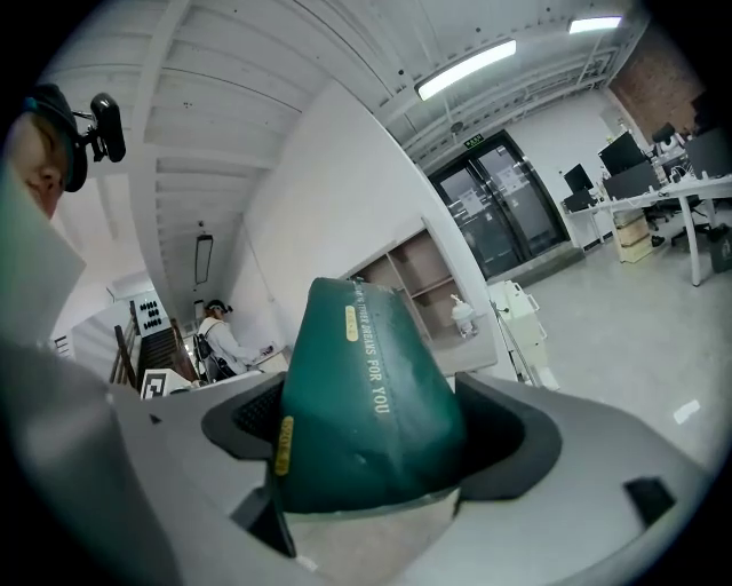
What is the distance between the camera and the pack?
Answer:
From the viewpoint of this photo, the pack is 7.1 cm away.
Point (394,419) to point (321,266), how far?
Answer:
The distance of point (394,419) from point (321,266) is about 139.4 cm.
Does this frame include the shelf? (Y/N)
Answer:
Y
